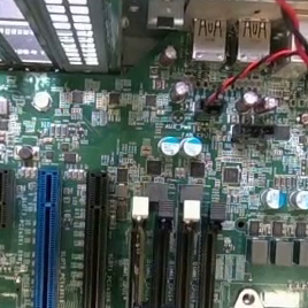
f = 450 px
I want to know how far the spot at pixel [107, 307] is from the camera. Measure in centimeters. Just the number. 19.1
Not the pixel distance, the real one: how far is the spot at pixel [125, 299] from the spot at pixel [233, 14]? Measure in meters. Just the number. 0.124
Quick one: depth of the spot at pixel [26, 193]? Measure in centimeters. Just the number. 19.3
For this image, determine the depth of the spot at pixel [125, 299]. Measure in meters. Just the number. 0.192
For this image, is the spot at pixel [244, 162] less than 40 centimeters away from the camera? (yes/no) yes
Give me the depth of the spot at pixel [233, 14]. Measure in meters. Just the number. 0.180
